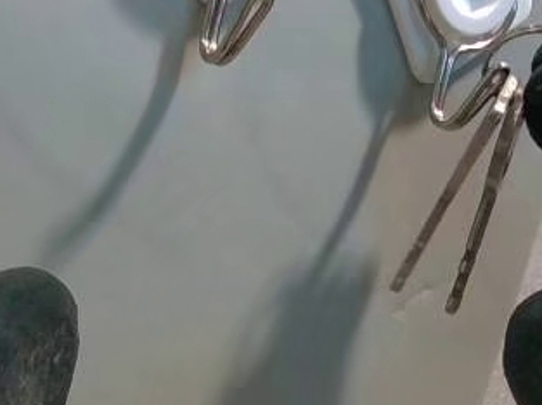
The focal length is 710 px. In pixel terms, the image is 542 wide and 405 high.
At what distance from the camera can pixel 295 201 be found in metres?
0.18

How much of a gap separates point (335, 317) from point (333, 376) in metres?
0.02

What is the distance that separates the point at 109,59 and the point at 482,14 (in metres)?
0.10

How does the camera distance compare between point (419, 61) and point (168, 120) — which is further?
point (419, 61)

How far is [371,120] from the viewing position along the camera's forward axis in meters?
0.18

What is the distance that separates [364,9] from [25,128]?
8.5 cm

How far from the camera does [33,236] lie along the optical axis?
0.15 metres

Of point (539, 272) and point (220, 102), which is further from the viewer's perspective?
point (539, 272)

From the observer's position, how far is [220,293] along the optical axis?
173mm

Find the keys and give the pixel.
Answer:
(487,205)

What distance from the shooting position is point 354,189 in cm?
18.6

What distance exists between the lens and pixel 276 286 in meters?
0.18

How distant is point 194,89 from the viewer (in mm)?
158

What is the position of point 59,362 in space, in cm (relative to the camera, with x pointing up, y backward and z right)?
(-2.1, -8.9, -2.7)

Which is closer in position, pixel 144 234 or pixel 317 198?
pixel 144 234

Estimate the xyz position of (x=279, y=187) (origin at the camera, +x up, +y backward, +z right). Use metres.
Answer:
(0.003, -0.174, 0.002)

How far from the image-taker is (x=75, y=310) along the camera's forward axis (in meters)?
0.10

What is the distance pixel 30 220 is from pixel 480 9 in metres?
0.12
